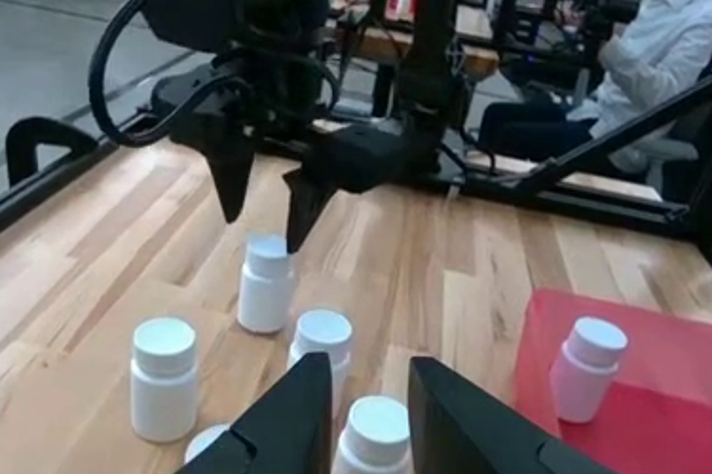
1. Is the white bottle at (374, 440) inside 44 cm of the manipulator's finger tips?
Yep.
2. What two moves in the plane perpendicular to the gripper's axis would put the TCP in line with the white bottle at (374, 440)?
Right 1.7 cm, then down 12.9 cm.
